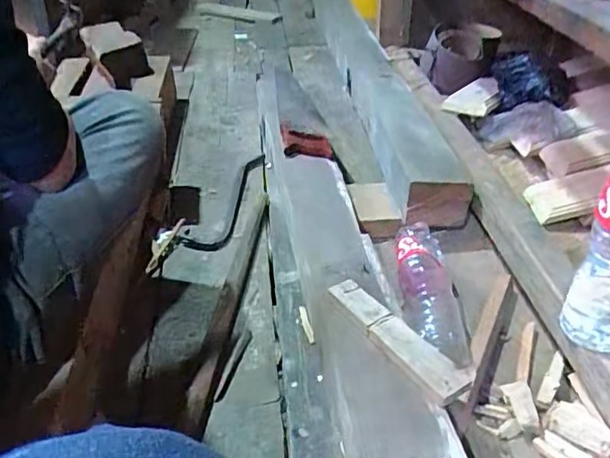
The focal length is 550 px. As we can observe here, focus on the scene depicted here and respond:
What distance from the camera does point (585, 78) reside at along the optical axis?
1380mm

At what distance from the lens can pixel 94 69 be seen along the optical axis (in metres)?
1.425

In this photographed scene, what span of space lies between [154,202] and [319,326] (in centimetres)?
41.7

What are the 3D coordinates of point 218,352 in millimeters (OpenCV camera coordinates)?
(-134, 191, 857)

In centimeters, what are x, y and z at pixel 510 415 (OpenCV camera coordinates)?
(27.3, 24.7, 73.3)

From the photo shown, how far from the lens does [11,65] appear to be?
22.88 inches

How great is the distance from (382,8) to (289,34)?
23.69 inches

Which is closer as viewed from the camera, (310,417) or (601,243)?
(601,243)

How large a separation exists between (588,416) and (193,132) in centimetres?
106.1

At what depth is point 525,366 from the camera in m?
0.804

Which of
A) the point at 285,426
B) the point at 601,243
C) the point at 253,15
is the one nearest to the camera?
the point at 601,243

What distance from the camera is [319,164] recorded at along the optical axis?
1078 millimetres

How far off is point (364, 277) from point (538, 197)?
473mm

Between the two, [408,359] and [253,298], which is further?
[253,298]

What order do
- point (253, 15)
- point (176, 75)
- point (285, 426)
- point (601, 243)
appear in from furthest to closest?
point (253, 15) → point (176, 75) → point (285, 426) → point (601, 243)

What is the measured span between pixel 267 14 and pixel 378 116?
0.977 m

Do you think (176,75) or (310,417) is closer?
(310,417)

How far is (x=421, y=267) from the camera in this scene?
35.50 inches

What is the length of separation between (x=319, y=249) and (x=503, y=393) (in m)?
0.374

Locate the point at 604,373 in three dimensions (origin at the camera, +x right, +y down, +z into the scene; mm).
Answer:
(377, 183, 696)

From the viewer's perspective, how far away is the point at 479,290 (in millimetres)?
916

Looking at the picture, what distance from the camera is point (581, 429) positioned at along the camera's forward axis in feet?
2.252

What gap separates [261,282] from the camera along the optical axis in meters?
0.942
